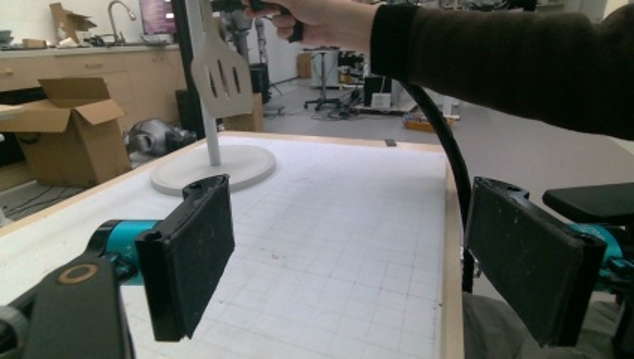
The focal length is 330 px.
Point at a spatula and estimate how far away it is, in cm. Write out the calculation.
Position in the image: (220, 75)
Edges: (197, 85), (248, 75)
Apparent span = √((248 - 197)² + (85 - 75)²) = 52 px
Real span ≈ 7.2 cm
Distance from the camera = focal length · real span / apparent span = 330 · 7.2 / 52 = 45.7 cm
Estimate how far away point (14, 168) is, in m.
2.04
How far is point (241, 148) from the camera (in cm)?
63.4
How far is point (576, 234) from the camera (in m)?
0.07
